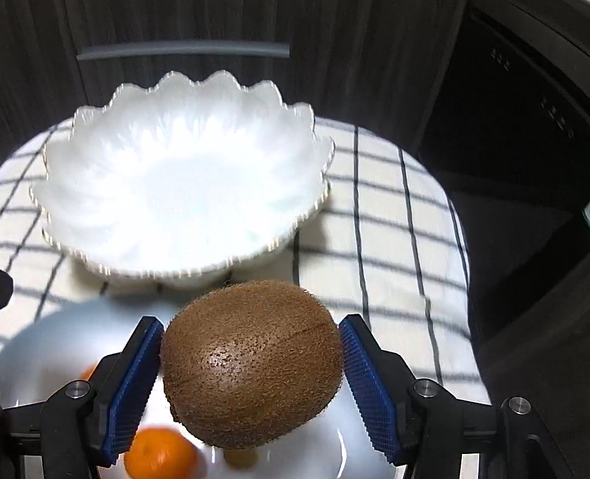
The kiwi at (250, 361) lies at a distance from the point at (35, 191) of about 11.0 inches.
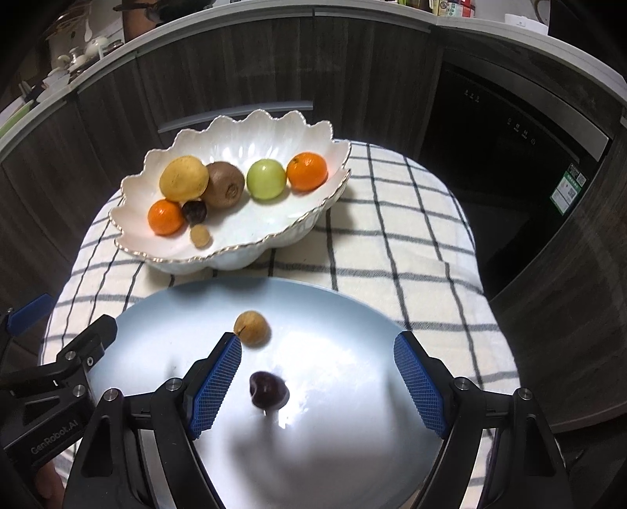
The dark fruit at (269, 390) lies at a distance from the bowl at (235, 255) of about 3.9 inches.
